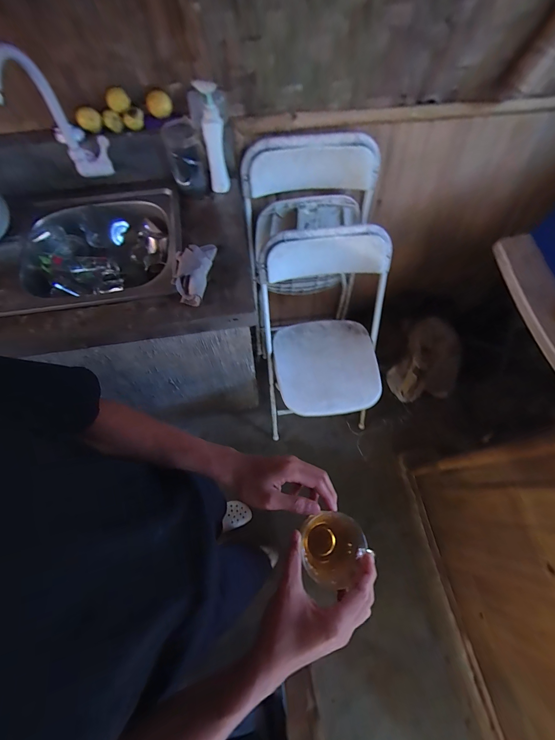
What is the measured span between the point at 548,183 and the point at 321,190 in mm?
915

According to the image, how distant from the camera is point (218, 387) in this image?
1.20m

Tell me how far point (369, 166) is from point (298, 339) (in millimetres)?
636

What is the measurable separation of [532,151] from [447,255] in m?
0.41

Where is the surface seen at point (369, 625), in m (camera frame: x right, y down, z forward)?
(0.358, 0.998, 1.176)

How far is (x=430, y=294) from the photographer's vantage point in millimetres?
1466

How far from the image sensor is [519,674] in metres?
0.90

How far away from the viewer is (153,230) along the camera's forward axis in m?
0.91

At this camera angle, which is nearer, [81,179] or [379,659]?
[81,179]

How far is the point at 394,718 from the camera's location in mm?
1082

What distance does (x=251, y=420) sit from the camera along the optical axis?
1.52m

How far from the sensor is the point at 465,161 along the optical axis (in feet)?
3.53

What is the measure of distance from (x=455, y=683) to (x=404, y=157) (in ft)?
6.11

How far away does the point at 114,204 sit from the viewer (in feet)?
3.00

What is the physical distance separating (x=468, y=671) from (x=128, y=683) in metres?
1.32

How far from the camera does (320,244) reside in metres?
0.96

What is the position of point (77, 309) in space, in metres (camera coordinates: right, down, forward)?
(-0.483, -0.146, 0.729)

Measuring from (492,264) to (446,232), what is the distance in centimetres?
28.3

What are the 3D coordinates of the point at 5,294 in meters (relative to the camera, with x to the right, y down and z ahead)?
(-0.675, -0.186, 0.747)

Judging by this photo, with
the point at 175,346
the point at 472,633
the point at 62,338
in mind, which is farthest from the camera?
the point at 472,633

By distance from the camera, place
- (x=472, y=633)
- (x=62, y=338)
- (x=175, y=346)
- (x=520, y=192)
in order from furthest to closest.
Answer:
(x=520, y=192), (x=472, y=633), (x=175, y=346), (x=62, y=338)

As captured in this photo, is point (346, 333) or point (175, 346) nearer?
point (175, 346)

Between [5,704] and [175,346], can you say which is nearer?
[5,704]
